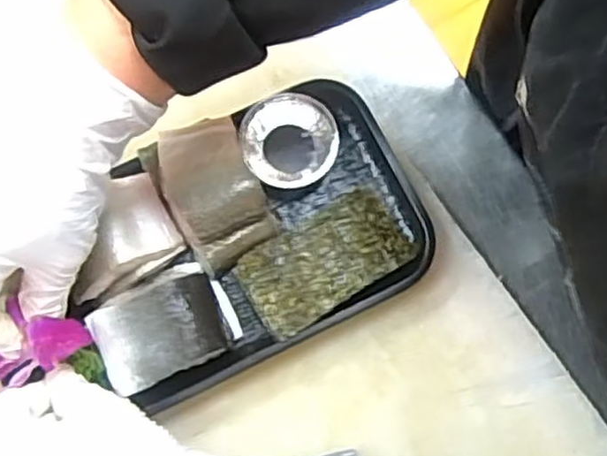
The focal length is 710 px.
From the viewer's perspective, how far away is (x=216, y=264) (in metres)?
0.379

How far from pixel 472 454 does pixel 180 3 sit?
10.96 inches

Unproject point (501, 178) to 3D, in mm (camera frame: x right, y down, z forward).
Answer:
(124, -31, 444)

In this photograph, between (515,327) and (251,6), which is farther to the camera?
(515,327)

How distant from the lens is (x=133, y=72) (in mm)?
287

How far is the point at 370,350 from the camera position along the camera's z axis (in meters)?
0.400

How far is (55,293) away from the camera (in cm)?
34.0

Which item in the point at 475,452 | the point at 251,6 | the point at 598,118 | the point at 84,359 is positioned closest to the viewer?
the point at 598,118

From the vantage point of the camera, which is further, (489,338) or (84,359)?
(489,338)

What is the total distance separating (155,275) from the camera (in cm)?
38.1

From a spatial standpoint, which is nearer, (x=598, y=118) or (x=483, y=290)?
(x=598, y=118)

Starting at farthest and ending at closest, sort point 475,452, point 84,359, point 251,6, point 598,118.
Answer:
point 475,452 > point 84,359 > point 251,6 > point 598,118

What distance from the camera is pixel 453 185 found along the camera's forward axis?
17.41 inches

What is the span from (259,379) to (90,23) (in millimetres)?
208

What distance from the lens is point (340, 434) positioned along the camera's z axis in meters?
0.388

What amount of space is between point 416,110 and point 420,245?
10.4cm

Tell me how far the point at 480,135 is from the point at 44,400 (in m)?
0.298

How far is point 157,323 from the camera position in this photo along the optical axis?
1.172ft

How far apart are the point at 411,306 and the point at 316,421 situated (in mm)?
84

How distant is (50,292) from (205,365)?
0.087 meters

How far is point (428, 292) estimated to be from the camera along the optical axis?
407mm

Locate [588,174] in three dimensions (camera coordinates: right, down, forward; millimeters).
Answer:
(80, -15, 198)

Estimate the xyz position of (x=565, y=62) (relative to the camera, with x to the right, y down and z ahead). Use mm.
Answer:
(80, -51, 219)
